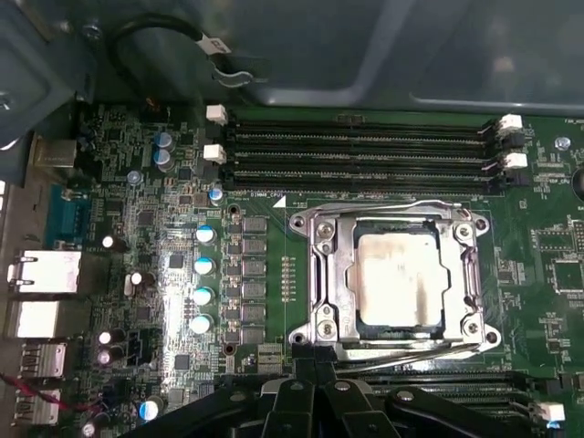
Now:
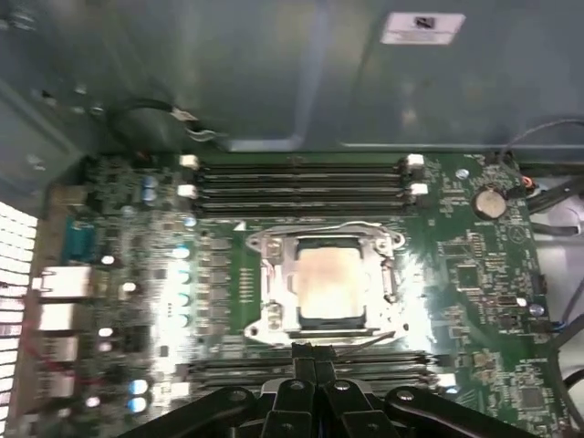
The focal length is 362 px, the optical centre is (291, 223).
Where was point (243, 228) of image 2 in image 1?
[283, 204]
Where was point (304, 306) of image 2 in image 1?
[364, 308]
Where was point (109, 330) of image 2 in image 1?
[110, 335]
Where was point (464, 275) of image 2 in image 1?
[563, 273]
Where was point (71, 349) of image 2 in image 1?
[59, 359]
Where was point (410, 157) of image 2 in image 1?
[505, 118]
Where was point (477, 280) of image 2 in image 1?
[580, 280]
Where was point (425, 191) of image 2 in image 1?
[524, 163]
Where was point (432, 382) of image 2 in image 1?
[534, 414]
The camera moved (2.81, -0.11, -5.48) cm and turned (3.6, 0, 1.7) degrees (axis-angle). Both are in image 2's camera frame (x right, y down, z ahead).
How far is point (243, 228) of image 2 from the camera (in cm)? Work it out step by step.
In image 1: (283, 204)
Lens distortion: small
With the camera's turn undone = (283, 204) rotated by (-3.6, 0, -1.7) degrees = (283, 227)
Parallax in x = 283 - 243 = 40 px
Pixels from centre = 283 - 291 = -8 px
Depth = (focal length * move right - pixels from centre * move ahead) / parallax = (362 * 2.81 - (-8) * (-5.48)) / 40 = (1017.22 - 43.84) / 40 = 973.38 / 40 = 24.3 cm
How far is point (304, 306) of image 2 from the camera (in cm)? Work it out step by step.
In image 1: (364, 308)
Lens distortion: small
With the camera's turn undone = (364, 308) rotated by (-3.6, 0, -1.7) degrees = (368, 330)
Parallax in x = 368 - 304 = 64 px
Pixels from centre = 368 - 291 = 77 px
Depth = (focal length * move right - pixels from centre * move ahead) / parallax = (362 * 2.81 - 77 * (-5.48)) / 64 = (1017.22 - (-421.96)) / 64 = 1439.18 / 64 = 22.5 cm
